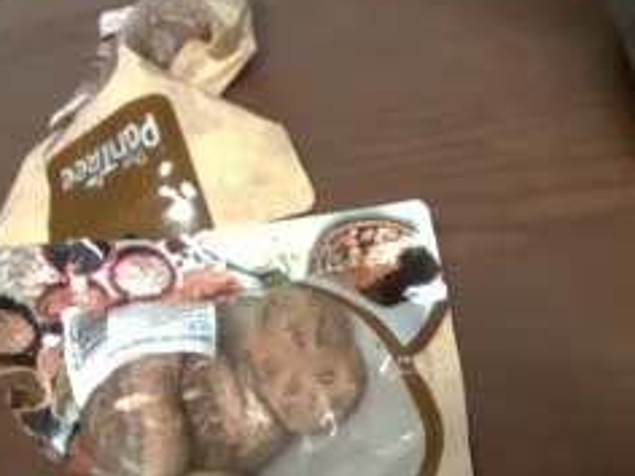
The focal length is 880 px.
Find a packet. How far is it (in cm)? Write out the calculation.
Location: (262, 369)
Opposite edges: (46, 446), (464, 413)
Span in the image = sqrt((464 - 46)^2 + (446 - 413)^2) = 419 px
Actual span: about 12.7 cm
Depth = focal length * actual span / span in the image = 880 * 12.7 / 419 = 26.7 cm
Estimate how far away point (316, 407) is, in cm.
27.0
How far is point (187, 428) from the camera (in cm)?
24.5
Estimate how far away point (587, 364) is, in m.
0.280
